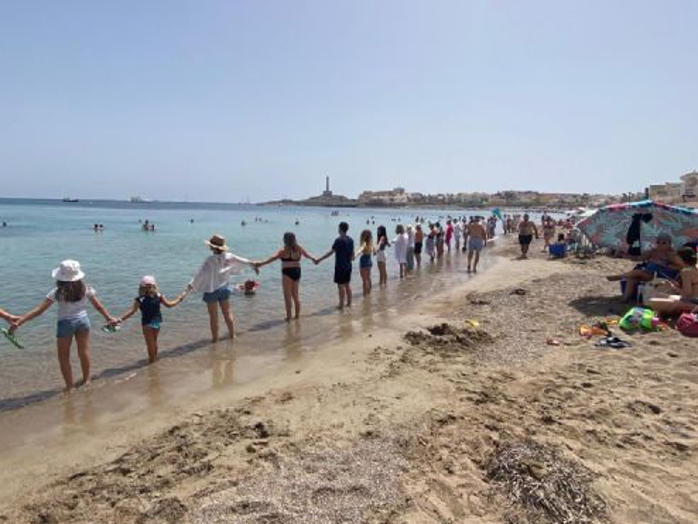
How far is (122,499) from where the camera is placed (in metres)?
3.41

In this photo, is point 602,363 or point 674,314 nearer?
point 602,363

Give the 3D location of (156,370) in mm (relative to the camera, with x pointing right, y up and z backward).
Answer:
(-2842, -1601, -6729)

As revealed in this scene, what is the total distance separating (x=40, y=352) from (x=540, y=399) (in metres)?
7.56

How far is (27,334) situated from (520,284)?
40.1 ft

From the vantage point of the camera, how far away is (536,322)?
8.83 meters

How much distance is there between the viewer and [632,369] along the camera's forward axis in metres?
6.01

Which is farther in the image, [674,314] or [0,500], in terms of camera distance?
[674,314]

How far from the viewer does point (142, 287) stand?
267 inches

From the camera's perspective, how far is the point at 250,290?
12279 mm

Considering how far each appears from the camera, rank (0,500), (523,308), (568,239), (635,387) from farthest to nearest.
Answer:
(568,239) > (523,308) > (635,387) > (0,500)

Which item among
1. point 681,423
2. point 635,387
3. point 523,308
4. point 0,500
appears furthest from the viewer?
point 523,308

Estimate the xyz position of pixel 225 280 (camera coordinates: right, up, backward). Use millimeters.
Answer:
(-2225, -331, -8185)

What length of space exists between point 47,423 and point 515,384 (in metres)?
5.36

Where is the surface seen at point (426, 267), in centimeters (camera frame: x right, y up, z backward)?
(320, -24, -1915)

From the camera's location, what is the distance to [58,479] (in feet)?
12.6

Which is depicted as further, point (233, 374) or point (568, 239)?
point (568, 239)

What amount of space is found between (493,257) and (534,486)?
2043cm

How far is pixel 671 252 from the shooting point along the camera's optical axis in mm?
9526

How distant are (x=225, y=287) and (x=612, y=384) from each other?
6.01m

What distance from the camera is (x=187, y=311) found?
10254 mm

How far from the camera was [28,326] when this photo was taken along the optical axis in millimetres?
8779

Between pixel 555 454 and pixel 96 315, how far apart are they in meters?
9.77
